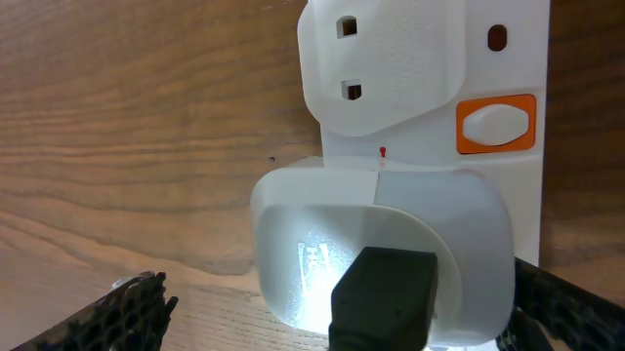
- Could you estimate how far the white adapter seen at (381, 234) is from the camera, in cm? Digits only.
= 7.2
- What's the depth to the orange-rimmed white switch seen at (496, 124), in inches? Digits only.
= 3.5
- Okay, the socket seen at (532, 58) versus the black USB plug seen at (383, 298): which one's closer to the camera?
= black USB plug
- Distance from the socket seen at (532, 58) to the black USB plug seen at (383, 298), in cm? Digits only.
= 7.7
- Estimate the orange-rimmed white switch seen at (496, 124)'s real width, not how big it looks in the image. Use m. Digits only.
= 0.021
